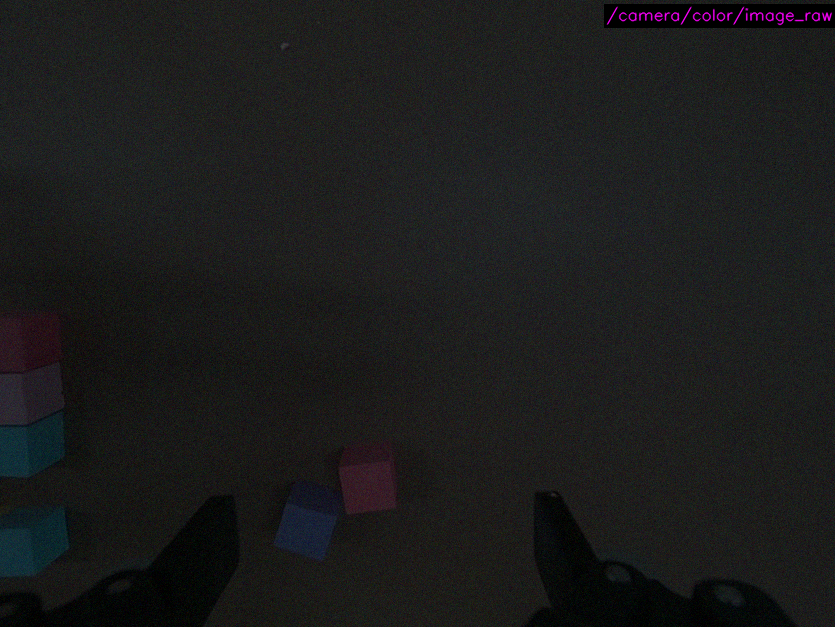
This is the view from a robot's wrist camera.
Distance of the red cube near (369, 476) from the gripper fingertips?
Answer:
43.1 cm
